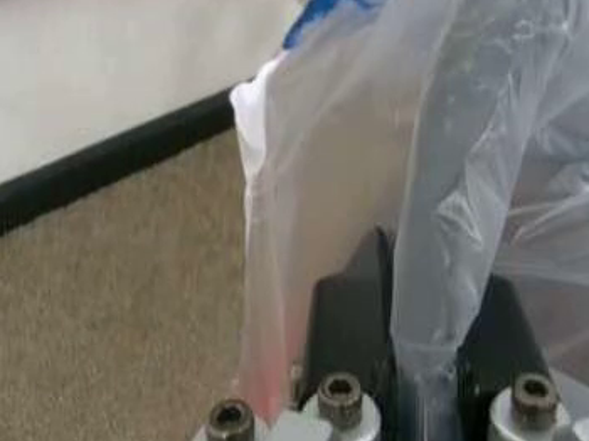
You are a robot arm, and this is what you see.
[request] What depth does the camera see the point at 116,258 at?
Options: 275.0 centimetres | 125.4 centimetres | 603.0 centimetres | 57.2 centimetres
[reply] 57.2 centimetres
[request] Estimate depth: the point at 179,100.
Options: 57.8 centimetres | 27.3 centimetres | 6.1 centimetres | 12.9 centimetres
[reply] 57.8 centimetres
[request] Looking at this photo, is the point at 362,361 farther from the camera than the point at 84,78?
Options: No | Yes
[reply] No
[request] Work out how far the point at 216,211 is from the camera's viewpoint.
Options: 15.7 centimetres | 61.2 centimetres | 31.0 centimetres
[reply] 61.2 centimetres
[request] Is distance camera to the point at 0,249 smaller than 27 centimetres?
Options: Yes | No
[reply] No
[request] What's the z-distance of the point at 258,49 from the camera?
Options: 58.9 centimetres | 33.9 centimetres
[reply] 58.9 centimetres
